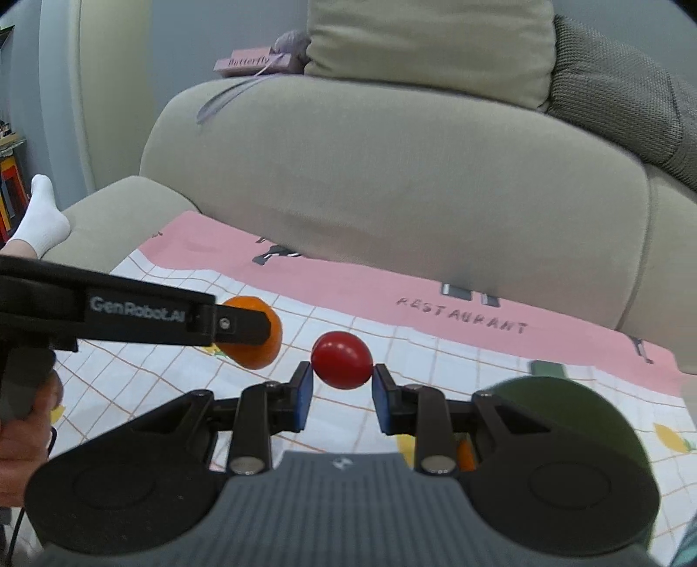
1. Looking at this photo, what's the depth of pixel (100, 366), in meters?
0.287 meters.
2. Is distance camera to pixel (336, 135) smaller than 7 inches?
No.
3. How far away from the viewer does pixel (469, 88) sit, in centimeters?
39.7 centimeters.
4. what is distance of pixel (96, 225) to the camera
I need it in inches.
17.1 inches.
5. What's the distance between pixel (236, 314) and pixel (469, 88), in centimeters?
48.0 centimeters.
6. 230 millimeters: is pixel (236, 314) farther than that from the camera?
No.
